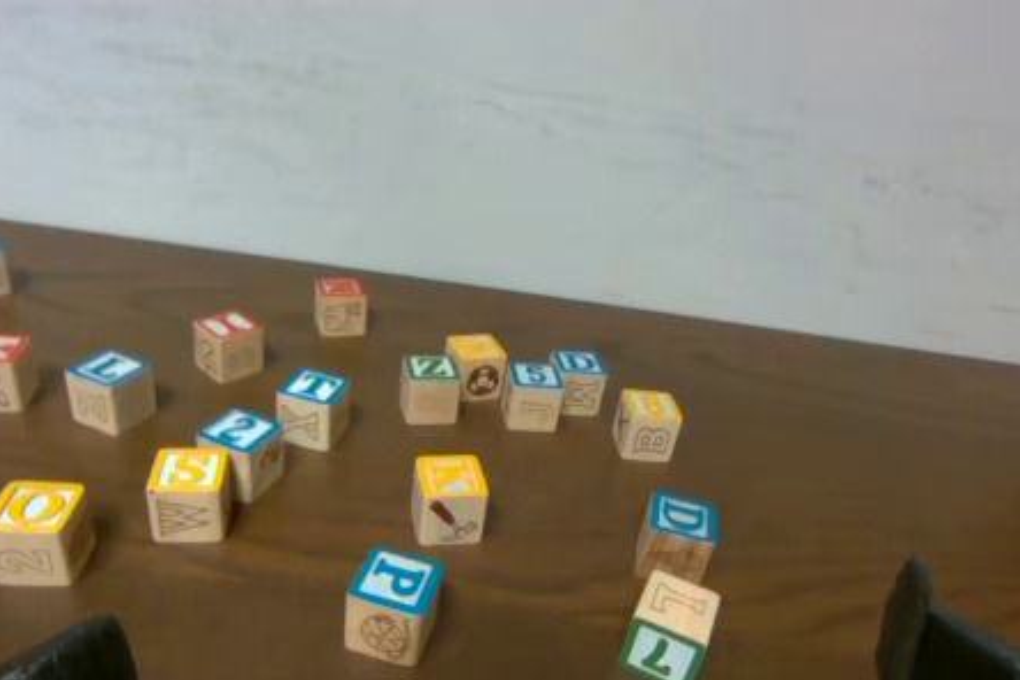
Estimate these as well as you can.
the yellow block near column 191, row 469 camera depth: 322 millimetres.
the cube near column 396, row 586 width, estimated: 34 millimetres.
the cube near column 396, row 586 range from camera: 282 millimetres.
range the yellow block near column 191, row 469 to the cube near column 396, row 586: 110 millimetres.
